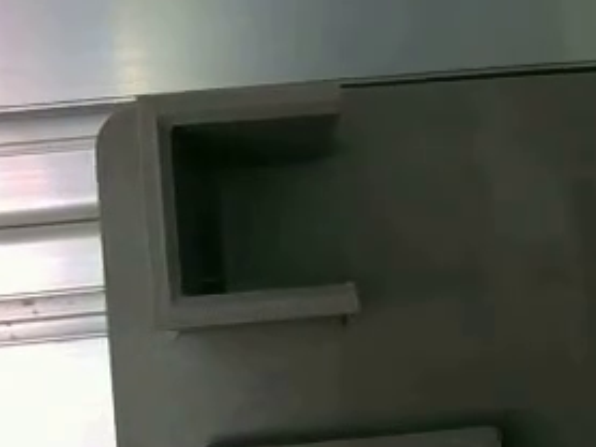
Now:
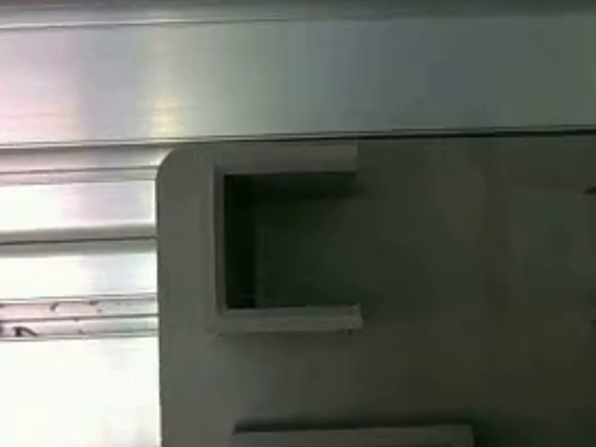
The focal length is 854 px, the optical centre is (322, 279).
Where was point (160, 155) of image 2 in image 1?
[100, 120]
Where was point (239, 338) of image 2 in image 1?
[207, 334]
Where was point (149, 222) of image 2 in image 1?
[91, 200]
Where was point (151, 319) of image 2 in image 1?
[99, 317]
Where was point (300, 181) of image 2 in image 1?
[269, 133]
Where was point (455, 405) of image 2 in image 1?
[472, 401]
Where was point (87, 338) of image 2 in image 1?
[22, 344]
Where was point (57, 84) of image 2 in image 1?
out of view
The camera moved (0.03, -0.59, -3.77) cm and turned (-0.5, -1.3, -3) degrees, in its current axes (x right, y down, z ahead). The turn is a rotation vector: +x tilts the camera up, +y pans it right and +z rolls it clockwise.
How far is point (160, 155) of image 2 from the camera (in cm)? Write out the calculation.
In image 1: (100, 120)
Lens distortion: small
With the camera's turn undone = (100, 120) rotated by (0.5, 1.3, 3) degrees = (129, 102)
Shift in y = 102 - 155 = -53 px
Pixels from centre = 102 - 279 = -177 px
Depth = (focal length · move down - pixels from centre · move ahead) / shift = (854 · (-0.59) - (-177) · (-3.77)) / (-53) = (-503.86 - 667.29) / (-53) = -1171.15 / (-53) = 22.1 cm
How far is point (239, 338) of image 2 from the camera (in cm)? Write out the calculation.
In image 1: (207, 334)
Lens distortion: small
With the camera's turn undone = (207, 334) rotated by (0.5, 1.3, 3) degrees = (224, 321)
Shift in y = 321 - 338 = -17 px
Pixels from centre = 321 - 279 = 42 px
Depth = (focal length · move down - pixels from centre · move ahead) / shift = (854 · (-0.59) - 42 · (-3.77)) / (-17) = (-503.86 - (-158.34)) / (-17) = -345.52 / (-17) = 20.3 cm
